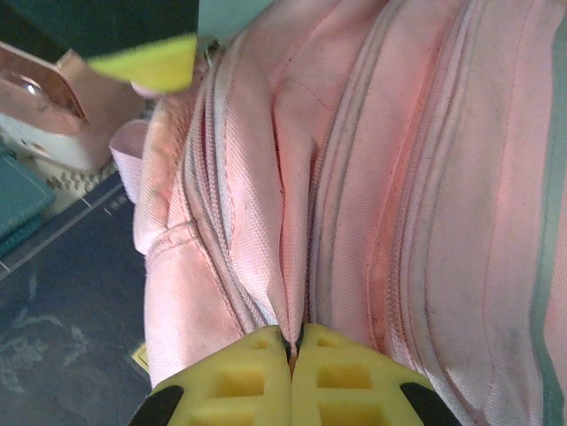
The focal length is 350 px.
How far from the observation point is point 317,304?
0.097 metres

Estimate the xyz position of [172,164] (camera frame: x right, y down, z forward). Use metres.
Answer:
(-0.043, -0.018, 0.130)

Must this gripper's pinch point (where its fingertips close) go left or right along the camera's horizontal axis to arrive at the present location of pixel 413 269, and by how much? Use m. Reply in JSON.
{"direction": "right", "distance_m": 0.037}

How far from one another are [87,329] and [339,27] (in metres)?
0.182

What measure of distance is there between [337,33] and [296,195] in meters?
0.089

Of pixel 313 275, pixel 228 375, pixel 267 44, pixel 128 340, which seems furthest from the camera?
pixel 128 340

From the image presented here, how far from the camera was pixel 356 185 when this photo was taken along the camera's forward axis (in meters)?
0.109

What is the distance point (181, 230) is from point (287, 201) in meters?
0.039

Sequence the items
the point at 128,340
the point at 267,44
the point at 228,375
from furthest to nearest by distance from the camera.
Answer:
the point at 128,340 → the point at 267,44 → the point at 228,375

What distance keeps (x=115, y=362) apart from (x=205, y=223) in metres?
0.100

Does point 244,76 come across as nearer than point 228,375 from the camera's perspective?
No

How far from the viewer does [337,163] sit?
0.361 ft

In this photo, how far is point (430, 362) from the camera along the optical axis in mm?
98

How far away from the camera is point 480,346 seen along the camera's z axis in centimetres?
10.3

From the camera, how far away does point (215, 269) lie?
10.4 cm

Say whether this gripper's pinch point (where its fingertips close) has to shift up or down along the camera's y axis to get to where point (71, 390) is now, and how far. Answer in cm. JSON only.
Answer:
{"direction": "down", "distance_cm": 4.5}

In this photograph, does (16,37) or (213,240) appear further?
(16,37)

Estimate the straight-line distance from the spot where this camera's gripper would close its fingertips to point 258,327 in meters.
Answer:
0.010

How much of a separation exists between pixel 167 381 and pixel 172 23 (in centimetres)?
9.5

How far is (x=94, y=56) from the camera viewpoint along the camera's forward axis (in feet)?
0.336

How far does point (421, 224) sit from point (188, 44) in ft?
0.303

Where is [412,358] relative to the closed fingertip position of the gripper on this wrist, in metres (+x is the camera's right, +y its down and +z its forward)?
(0.035, 0.006, 0.005)

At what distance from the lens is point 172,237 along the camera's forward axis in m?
0.115

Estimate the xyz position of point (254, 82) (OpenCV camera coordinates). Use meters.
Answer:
(-0.011, -0.044, 0.117)

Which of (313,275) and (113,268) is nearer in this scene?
(313,275)

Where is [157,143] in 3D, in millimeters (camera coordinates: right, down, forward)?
(-50, -27, 133)

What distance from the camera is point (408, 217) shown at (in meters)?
0.109
